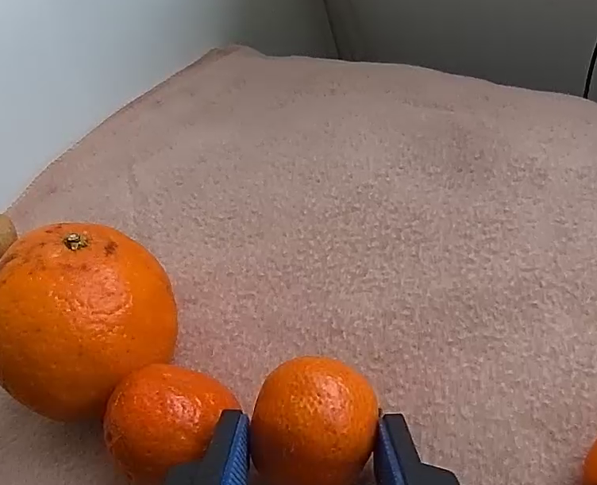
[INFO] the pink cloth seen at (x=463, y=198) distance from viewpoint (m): 0.184
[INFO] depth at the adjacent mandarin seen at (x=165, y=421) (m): 0.118
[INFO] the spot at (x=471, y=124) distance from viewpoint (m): 0.218
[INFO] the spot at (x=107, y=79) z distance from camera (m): 0.326
